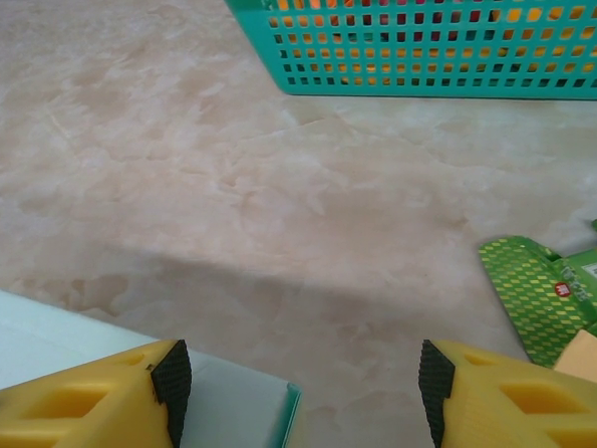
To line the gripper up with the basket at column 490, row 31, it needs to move 5 inches to the right.
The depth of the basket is 10 inches.
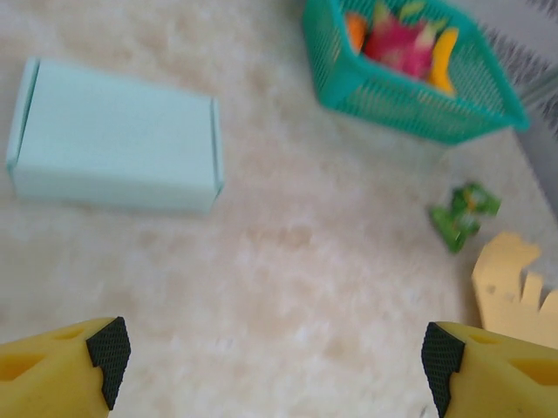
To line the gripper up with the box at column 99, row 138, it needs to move 5 inches to the left.
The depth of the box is 10 inches.
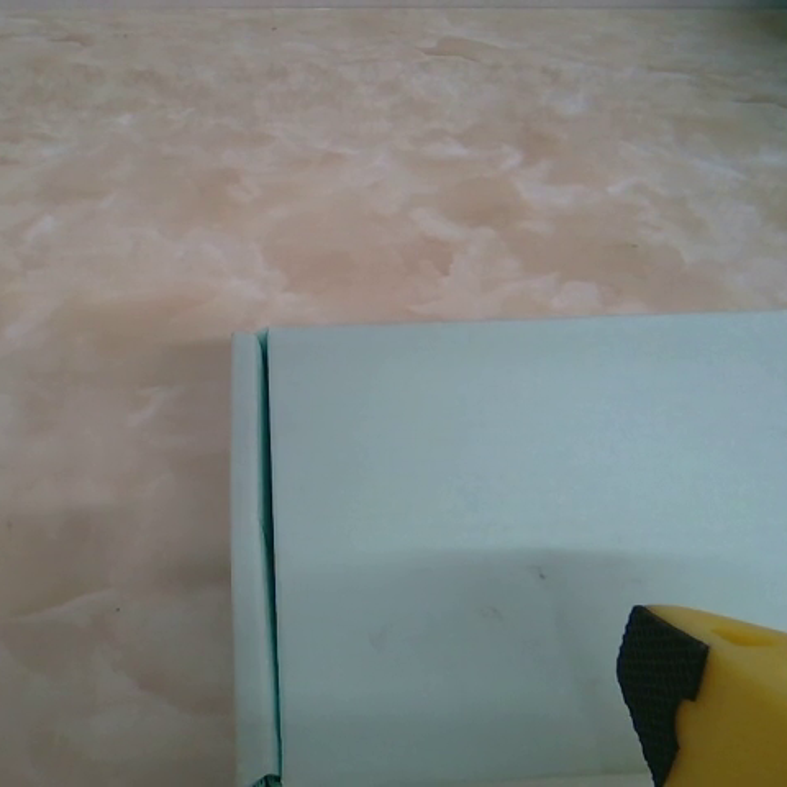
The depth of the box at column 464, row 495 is 5 inches.
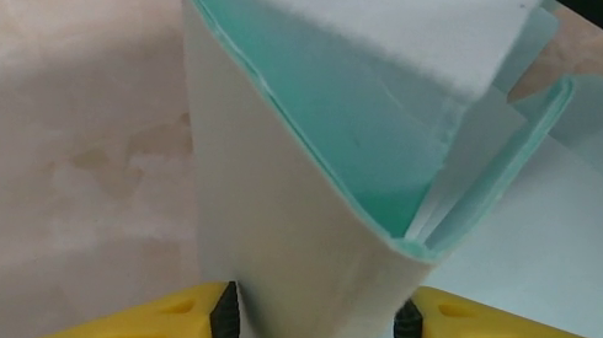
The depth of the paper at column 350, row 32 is 2 inches.
